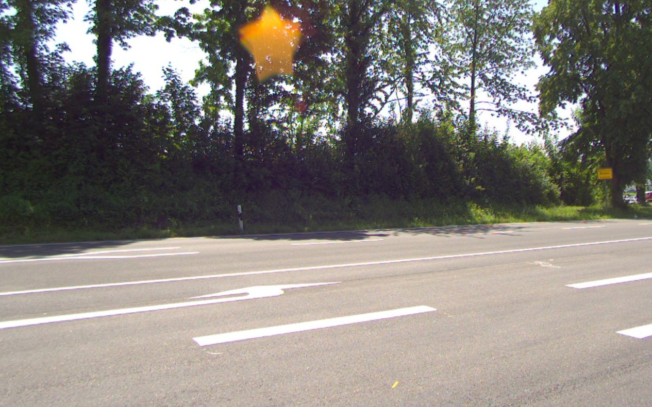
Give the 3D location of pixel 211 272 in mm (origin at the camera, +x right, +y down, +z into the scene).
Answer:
(-1870, 1071, 8220)

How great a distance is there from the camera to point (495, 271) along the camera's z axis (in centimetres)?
888

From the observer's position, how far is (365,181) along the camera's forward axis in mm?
25377

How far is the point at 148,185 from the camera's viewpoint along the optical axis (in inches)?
750

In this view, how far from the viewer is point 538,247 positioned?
41.0ft

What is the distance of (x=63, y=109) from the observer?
17.7 m

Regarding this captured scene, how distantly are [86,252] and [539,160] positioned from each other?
36.6 meters

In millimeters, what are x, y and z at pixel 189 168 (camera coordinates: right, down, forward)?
(-5592, -1367, 20478)

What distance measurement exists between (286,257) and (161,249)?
2.75 m

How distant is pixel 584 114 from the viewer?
3772 cm

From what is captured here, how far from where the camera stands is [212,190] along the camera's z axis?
65.9ft

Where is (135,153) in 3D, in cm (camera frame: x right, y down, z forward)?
(-722, -181, 1894)

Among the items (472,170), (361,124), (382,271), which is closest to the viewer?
(382,271)

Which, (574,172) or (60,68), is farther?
(574,172)

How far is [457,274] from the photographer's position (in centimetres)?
857

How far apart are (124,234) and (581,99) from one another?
111ft

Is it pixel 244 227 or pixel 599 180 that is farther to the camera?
pixel 599 180

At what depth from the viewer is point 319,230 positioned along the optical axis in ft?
54.8

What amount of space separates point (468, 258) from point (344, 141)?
15922 millimetres

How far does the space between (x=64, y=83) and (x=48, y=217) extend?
4777mm

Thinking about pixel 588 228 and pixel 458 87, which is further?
pixel 458 87

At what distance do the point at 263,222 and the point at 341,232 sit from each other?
3276 millimetres

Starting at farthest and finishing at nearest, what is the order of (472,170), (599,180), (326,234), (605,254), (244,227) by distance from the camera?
1. (599,180)
2. (472,170)
3. (244,227)
4. (326,234)
5. (605,254)
